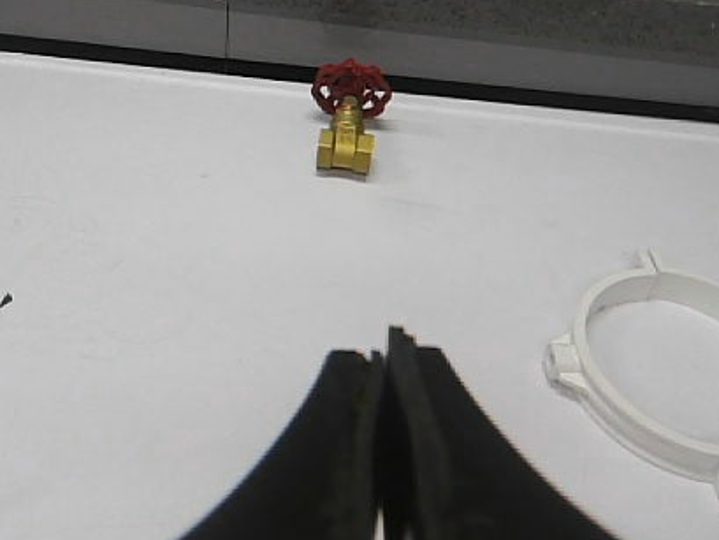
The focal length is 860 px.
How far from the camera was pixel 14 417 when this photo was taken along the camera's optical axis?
38.7 centimetres

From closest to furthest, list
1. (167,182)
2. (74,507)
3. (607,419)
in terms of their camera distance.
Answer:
(74,507) → (607,419) → (167,182)

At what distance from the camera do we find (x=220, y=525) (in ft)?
0.255

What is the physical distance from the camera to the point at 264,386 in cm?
41.4

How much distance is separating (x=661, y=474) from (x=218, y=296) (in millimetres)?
232

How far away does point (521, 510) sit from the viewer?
80 millimetres

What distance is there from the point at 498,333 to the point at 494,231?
0.082 m

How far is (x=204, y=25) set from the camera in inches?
22.95

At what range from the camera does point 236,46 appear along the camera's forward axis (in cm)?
59.5

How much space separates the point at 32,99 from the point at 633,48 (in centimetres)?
40.4

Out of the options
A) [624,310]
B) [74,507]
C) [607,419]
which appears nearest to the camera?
[74,507]

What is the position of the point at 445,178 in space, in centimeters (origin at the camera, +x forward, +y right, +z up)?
(54.7, 5.5, 5.8)

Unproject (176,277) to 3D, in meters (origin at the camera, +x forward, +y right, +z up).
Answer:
(0.459, -0.096, -0.003)

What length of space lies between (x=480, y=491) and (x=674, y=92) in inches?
23.37

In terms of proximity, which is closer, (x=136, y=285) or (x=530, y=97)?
(x=136, y=285)

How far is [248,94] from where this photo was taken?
59.1 cm

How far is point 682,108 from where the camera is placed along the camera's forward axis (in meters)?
0.626

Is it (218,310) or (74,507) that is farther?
(218,310)

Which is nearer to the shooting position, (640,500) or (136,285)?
(640,500)

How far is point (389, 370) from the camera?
0.121m

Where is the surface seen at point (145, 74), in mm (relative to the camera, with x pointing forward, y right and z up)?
(594, -148, 135)

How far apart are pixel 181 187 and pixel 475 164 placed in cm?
18.9

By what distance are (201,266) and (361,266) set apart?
87 mm
